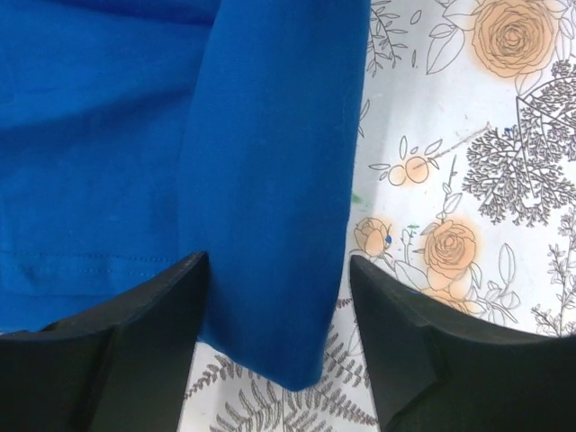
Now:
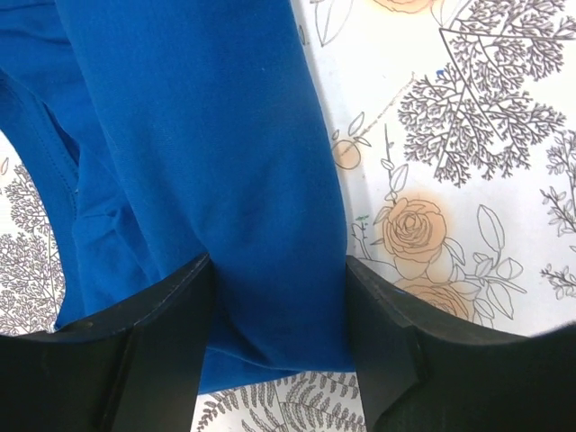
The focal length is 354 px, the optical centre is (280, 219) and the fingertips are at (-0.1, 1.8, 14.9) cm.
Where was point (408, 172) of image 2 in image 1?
[460, 200]
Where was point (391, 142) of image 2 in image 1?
[455, 171]
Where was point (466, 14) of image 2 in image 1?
[538, 94]
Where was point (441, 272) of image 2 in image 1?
[460, 290]
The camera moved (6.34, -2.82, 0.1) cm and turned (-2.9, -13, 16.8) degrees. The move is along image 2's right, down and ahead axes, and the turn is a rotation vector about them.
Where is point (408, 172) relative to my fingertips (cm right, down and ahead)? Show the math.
In image 1: (460, 200)
Lens distortion: small
Without the rotation = (460, 200) rotated by (2.9, 13, -16.8) degrees = (558, 105)
Parallax in x = 558 - 408 = 150 px
Pixels from centre = 558 - 280 = 278 px
Depth = (focal length * move right - pixels from centre * move ahead) / parallax = (354 * 6.34 - 278 * 0.1) / 150 = (2244.36 - 27.8) / 150 = 2216.56 / 150 = 14.8 cm
Right of the camera = (x - centre x) * depth / focal length = (408 - 280) * 14.8 / 354 = 5.4 cm
Down from the camera = (y - centre y) * depth / focal length = (172 - 219) * 14.8 / 354 = -2.0 cm
Offset = (right, down, depth) - fingertips = (5.4, -2.0, 14.8) - (-0.1, 1.8, 14.9) = (5.5, -3.8, -0.1) cm
If I closed now, would that point be between the fingertips? no
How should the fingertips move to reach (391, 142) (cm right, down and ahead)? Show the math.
In image 1: (455, 171)
Lens distortion: small
Without the rotation = (455, 171) rotated by (2.9, 13, -16.8) degrees = (542, 74)
Parallax in x = 542 - 391 = 151 px
Pixels from centre = 542 - 280 = 262 px
Depth = (focal length * move right - pixels from centre * move ahead) / parallax = (354 * 6.34 - 262 * 0.1) / 151 = (2244.36 - 26.2) / 151 = 2218.16 / 151 = 14.7 cm
Right of the camera = (x - centre x) * depth / focal length = (391 - 280) * 14.7 / 354 = 4.6 cm
Down from the camera = (y - centre y) * depth / focal length = (142 - 219) * 14.7 / 354 = -3.2 cm
Offset = (right, down, depth) - fingertips = (4.6, -3.2, 14.7) - (-0.1, 1.8, 14.9) = (4.7, -5.0, -0.2) cm
If I closed now, would that point be between the fingertips? no
